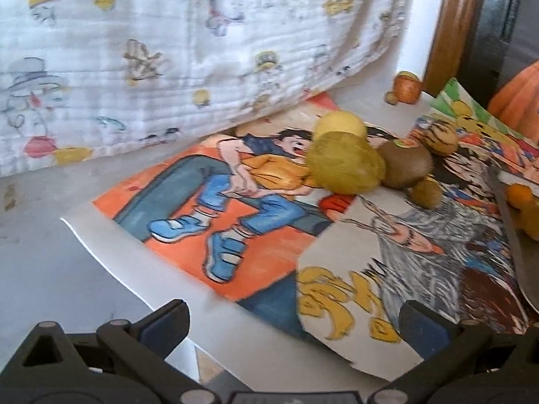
Listing the yellow fruit at pixel (341, 162) and the small round fruit at pixel (425, 194) by position from left to right, someone accidentally reversed the order. Which ended up last, the yellow fruit at pixel (341, 162) or the small round fruit at pixel (425, 194)? the yellow fruit
A curtain drawn across the picture starting from the right side would cover which first, the yellow fruit at pixel (341, 162) or the small round fruit at pixel (425, 194)? the small round fruit
Which of the yellow fruit at pixel (341, 162) or the small round fruit at pixel (425, 194) would need the larger backdrop to be photographed in full? the yellow fruit
